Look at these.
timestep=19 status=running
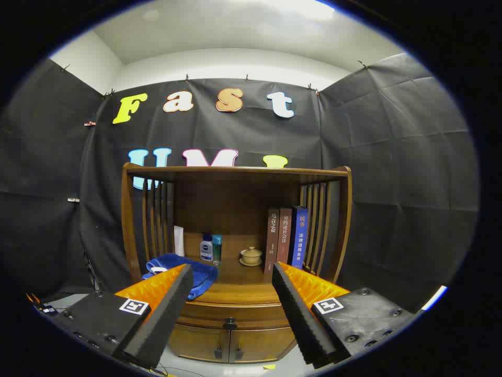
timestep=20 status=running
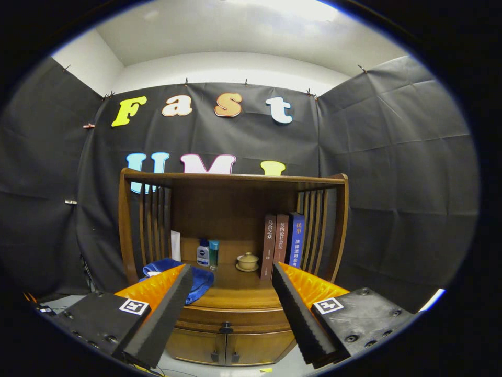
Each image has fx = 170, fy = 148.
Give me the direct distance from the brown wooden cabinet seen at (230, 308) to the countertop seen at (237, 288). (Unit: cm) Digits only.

12.1

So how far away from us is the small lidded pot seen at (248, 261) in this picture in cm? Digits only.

58.8

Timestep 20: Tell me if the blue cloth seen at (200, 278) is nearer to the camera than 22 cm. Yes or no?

No

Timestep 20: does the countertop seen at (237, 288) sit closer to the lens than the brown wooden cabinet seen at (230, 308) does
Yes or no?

No

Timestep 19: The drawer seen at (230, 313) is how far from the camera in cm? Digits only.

33.1

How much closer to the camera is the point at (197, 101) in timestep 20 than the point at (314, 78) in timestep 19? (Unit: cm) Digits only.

23.1

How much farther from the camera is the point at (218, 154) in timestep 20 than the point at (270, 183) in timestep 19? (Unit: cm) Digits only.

46.4

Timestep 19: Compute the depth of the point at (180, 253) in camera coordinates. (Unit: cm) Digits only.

59.6

